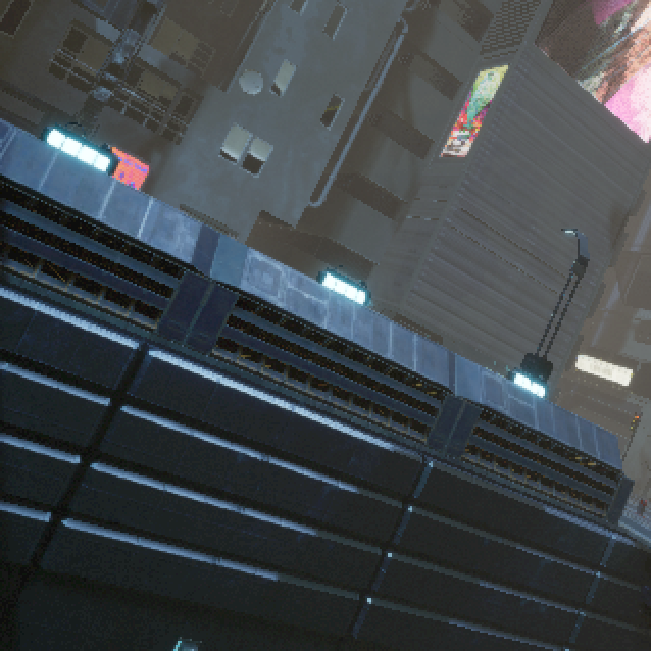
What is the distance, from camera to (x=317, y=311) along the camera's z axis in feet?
40.1

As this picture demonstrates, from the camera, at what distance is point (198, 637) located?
1207 cm

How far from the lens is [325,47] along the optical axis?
2334cm

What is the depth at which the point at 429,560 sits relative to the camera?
1394cm

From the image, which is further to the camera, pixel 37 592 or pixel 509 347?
pixel 509 347

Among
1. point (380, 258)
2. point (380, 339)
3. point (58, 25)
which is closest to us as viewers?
point (380, 339)

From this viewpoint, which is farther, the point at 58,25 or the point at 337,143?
the point at 337,143

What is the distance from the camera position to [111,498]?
10.7 m

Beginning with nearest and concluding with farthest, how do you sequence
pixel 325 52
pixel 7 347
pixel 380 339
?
pixel 7 347 → pixel 380 339 → pixel 325 52

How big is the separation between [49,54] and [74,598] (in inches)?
637

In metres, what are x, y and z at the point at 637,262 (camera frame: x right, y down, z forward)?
(25.42, -5.38, 51.92)

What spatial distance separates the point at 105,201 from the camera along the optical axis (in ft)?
33.8

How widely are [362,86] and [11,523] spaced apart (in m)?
19.6

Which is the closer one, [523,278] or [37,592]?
[37,592]

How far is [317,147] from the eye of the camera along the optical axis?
2407 cm

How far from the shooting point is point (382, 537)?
1304 cm

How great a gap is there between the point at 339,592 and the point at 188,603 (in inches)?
113

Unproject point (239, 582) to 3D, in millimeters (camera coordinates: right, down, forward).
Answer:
(-1448, 4322, 11926)

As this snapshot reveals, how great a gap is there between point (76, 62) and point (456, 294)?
638 inches

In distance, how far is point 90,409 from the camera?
1021 centimetres

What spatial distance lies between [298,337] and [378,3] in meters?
17.5

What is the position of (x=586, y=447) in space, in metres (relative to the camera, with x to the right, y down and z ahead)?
(6.28, 2.82, 15.89)

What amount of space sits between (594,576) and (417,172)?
17.4 metres
